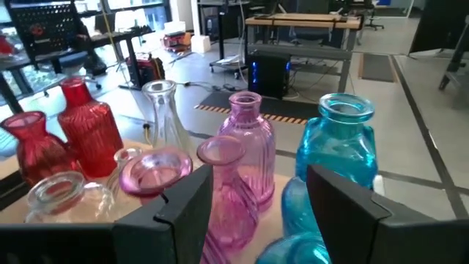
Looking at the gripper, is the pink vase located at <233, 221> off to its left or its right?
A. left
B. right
A.
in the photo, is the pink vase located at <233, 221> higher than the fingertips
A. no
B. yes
A.
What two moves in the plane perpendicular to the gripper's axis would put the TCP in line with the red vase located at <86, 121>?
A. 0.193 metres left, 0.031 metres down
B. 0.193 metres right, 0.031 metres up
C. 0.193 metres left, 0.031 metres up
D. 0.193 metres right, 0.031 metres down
A.
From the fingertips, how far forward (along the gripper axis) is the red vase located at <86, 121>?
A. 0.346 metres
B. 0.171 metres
B.
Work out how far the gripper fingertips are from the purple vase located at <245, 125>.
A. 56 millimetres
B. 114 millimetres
B.
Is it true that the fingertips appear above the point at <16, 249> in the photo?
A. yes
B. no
A.
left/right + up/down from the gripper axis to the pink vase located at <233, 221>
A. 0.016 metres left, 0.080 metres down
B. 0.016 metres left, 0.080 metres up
A.
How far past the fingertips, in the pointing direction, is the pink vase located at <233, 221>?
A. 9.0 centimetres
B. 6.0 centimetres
B.
